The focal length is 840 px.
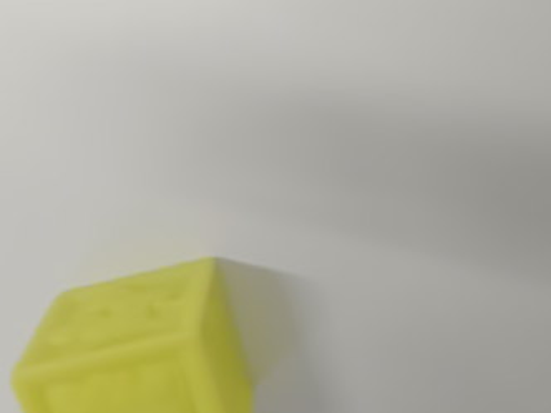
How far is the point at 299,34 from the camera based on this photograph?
0.835 ft

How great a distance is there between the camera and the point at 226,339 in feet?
0.881

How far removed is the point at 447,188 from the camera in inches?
10.65

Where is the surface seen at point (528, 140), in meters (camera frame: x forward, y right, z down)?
(0.265, 0.080, -0.021)

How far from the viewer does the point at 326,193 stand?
271 mm

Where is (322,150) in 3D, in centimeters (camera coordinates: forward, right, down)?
(26.6, 1.5, -1.8)

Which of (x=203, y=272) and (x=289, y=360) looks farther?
(x=289, y=360)

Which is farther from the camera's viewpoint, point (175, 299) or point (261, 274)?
point (261, 274)

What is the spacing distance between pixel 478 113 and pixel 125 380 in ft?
0.440

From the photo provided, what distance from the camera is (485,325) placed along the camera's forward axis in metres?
0.287

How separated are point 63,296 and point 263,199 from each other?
73mm

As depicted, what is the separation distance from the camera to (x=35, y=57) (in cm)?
25.6

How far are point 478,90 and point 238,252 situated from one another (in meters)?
0.093

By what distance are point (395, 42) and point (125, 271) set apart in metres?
0.115

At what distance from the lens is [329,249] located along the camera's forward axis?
277 millimetres

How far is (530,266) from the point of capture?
0.280 meters

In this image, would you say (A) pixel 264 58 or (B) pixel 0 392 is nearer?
(A) pixel 264 58

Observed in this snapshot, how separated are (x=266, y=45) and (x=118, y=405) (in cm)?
11.4

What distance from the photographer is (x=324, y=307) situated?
0.284 meters

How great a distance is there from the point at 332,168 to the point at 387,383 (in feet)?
0.267

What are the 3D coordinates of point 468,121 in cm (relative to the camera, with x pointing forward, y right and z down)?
(26.3, 6.1, -2.7)
